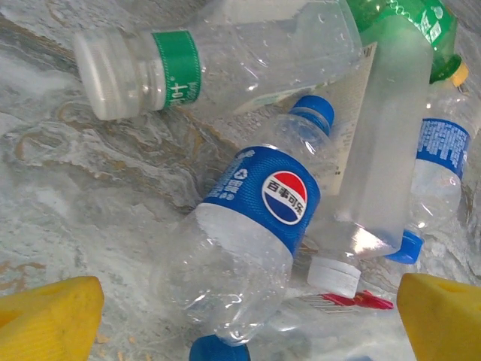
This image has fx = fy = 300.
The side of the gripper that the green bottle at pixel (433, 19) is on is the right.
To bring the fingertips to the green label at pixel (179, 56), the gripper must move 3.2 centimeters left, 6.5 centimeters up and 7.8 centimeters forward.
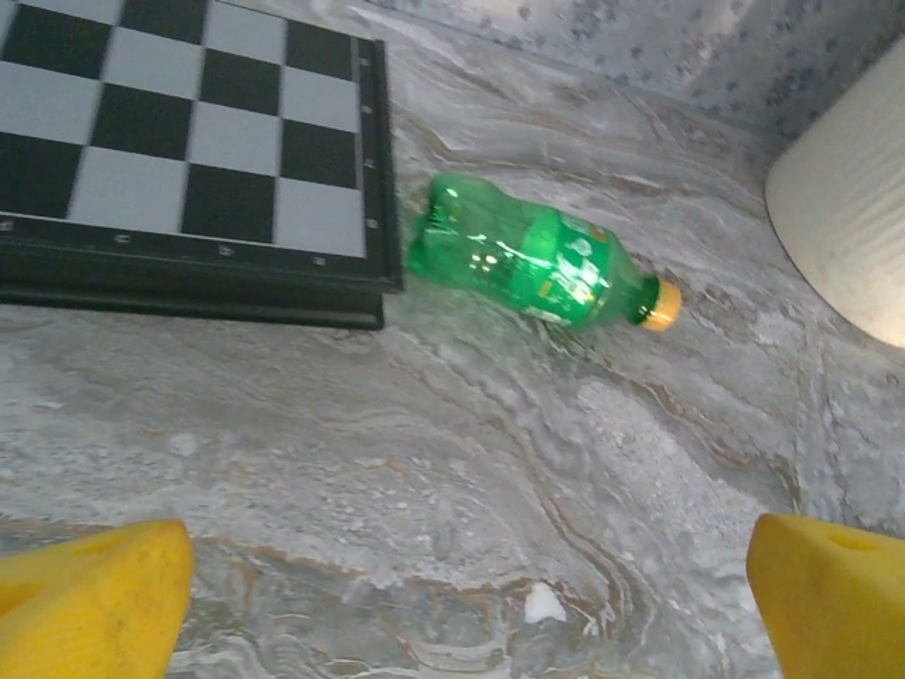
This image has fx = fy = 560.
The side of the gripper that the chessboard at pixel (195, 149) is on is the left.
